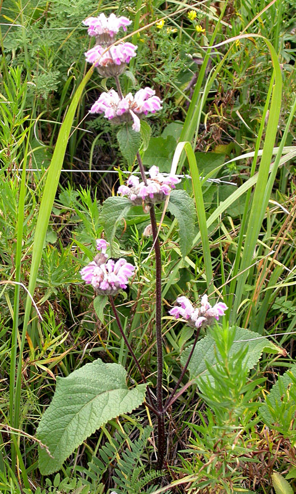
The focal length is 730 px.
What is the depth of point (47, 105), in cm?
112.0
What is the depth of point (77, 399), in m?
0.777
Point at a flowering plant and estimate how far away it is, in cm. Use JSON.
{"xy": [122, 270], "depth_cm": 78.4}
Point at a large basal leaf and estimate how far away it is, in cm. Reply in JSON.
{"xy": [83, 409], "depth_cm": 77.0}
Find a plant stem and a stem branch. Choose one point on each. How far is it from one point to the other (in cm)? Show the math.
Plant stem: pixel (159, 329), depth ≈ 79.2 cm
Stem branch: pixel (130, 347), depth ≈ 79.0 cm
Gap across the image ≈ 3.7 cm
Depth gap = 79.2 − 79.0 = 0.2 cm
Distance = √(gap across the image² + depth gap²) = √(3.7² + 0.2²) = 3.7 cm
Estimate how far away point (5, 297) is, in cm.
92.3
